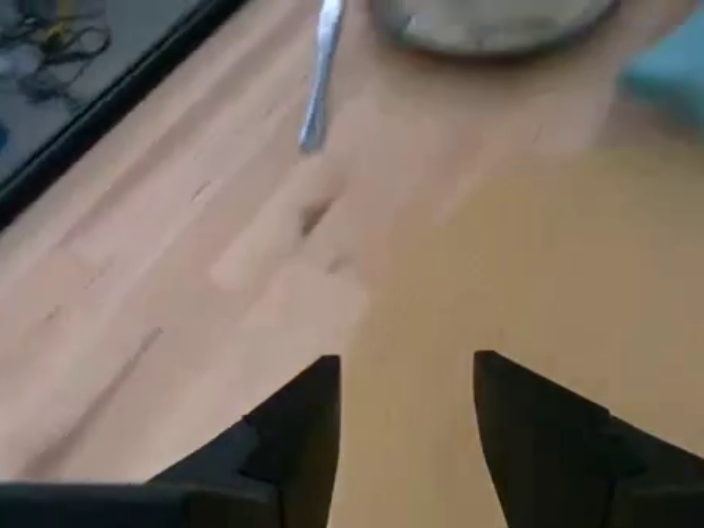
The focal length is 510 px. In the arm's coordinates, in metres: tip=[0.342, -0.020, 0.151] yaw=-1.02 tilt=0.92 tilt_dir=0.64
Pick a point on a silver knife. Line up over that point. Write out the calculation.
Silver knife: pixel (310, 126)
Where the gripper would land: (420, 503)
Error right in the image ≈ -0.068 m
Error up in the image ≈ 0.274 m
Image right, in the arm's axes = (cos(yaw), sin(yaw)) = (cos(-1.02), sin(-1.02)) = (0.523, -0.852)
Image up, in the arm's axes = (-sin(yaw), cos(yaw)) = (0.852, 0.523)
Move = error right · image right + error up · image up = -0.068 · (0.523, -0.852) + 0.274 · (0.852, 0.523) = (0.198, 0.201) m
Goal = tip + move = (0.342, -0.020) + (0.198, 0.201) = (0.540, 0.181) m
Length of the move = √(0.198² + 0.201²) = 0.282 m
Lined up to begin with (within 0.02 m)? 0.282 ≥ 0.02, so no
